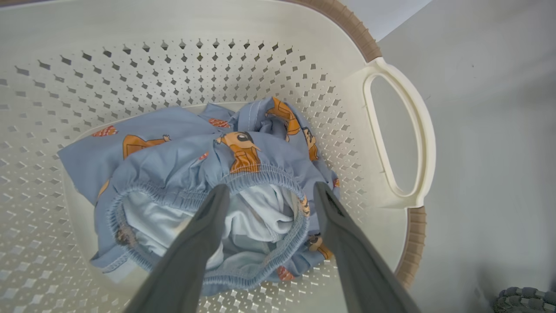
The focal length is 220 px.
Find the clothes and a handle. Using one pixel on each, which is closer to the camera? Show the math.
Clothes: pixel (182, 161), depth ≈ 16.6 cm
Handle: pixel (404, 130), depth ≈ 34.4 cm
Depths: 16.6 < 34.4
Answer: clothes
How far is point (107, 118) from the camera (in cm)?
16.5
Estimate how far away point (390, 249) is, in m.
0.16
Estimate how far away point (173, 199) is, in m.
0.15
